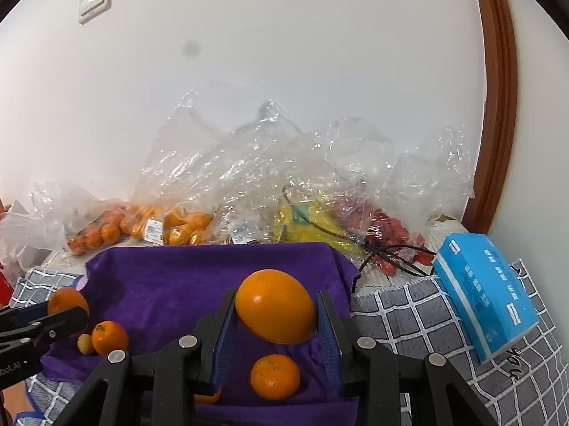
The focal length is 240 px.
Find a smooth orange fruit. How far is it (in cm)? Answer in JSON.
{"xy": [273, 305], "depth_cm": 9.8}
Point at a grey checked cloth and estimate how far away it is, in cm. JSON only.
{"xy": [432, 324], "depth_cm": 21.6}
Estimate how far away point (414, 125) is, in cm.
35.2
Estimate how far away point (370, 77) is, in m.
0.314
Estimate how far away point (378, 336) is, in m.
0.223
